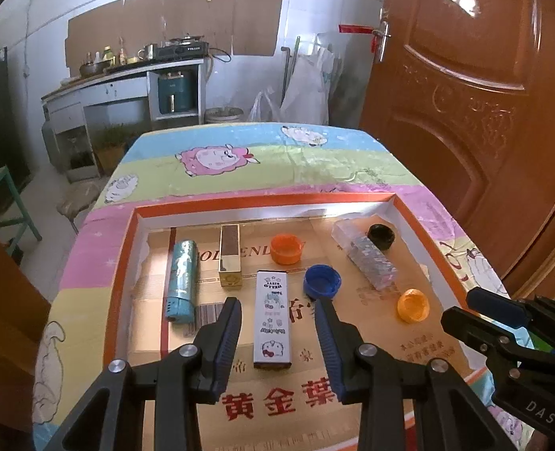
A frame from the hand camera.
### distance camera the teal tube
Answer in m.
0.178

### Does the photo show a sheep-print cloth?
yes

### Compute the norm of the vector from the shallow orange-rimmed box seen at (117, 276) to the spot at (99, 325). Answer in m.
0.049

